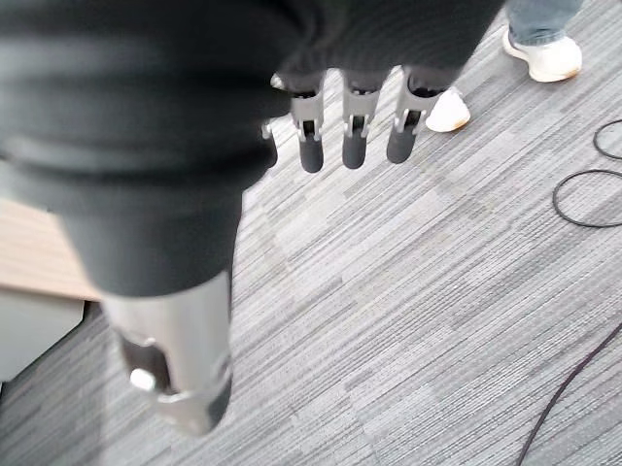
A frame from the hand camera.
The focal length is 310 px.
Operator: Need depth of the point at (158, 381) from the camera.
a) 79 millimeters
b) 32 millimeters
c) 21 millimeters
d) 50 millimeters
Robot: a)
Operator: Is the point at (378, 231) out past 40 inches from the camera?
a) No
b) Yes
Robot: a)
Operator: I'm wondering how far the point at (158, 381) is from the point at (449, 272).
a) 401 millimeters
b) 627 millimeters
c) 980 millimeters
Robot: b)
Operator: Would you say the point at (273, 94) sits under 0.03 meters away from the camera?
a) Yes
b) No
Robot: b)
